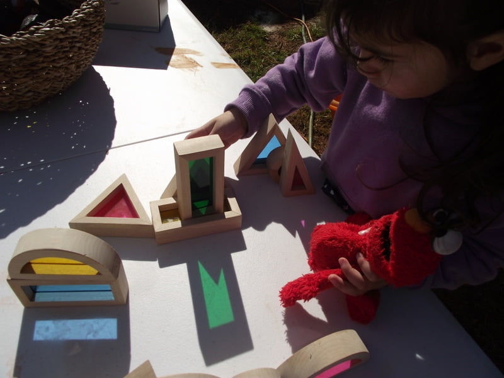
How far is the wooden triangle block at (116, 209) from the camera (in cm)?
68.8
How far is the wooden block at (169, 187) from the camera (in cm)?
72.3
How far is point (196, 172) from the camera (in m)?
0.616
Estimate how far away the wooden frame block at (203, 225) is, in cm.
70.1
